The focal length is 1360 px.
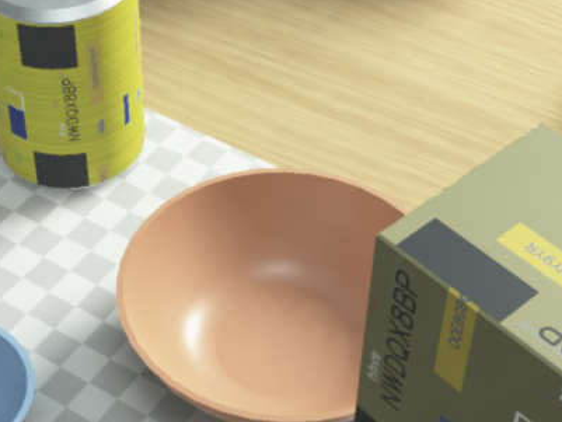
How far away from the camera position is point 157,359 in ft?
1.848

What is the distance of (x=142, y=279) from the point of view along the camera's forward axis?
586 mm

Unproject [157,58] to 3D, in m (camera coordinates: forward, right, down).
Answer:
(0.743, -0.068, -0.084)

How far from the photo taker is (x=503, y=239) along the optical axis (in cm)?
35.6

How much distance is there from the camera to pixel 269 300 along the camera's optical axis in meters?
0.617

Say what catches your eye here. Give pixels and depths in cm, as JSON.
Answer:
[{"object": "can", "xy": [63, 55], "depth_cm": 60.4}]

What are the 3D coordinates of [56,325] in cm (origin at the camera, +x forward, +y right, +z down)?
(60.7, -10.1, 5.2)

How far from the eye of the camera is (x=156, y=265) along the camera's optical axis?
1.957 feet

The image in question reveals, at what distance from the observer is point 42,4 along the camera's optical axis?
1.945 ft

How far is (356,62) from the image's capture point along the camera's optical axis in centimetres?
74.6

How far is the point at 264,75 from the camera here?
2.414ft
